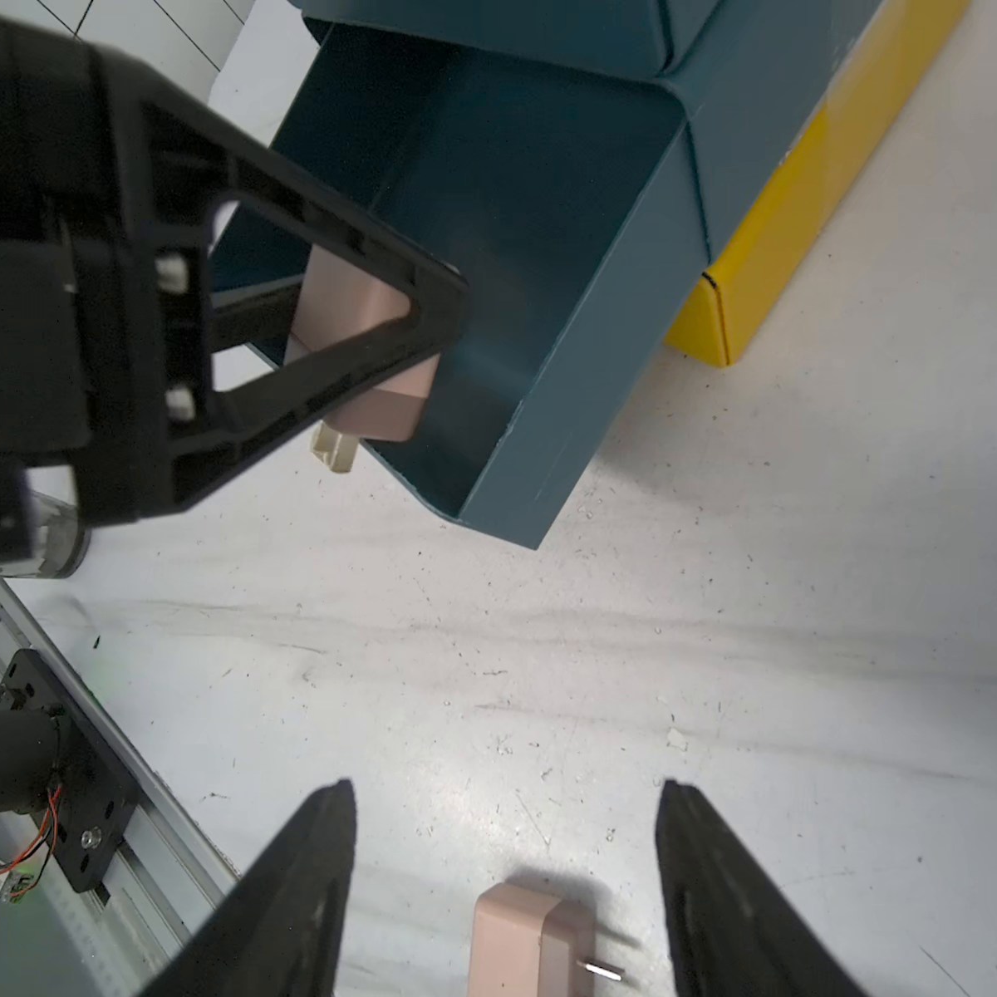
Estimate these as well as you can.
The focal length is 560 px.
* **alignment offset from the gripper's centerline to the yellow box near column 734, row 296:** 92 millimeters right; 55 millimeters up
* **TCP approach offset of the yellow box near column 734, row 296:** 178 millimeters
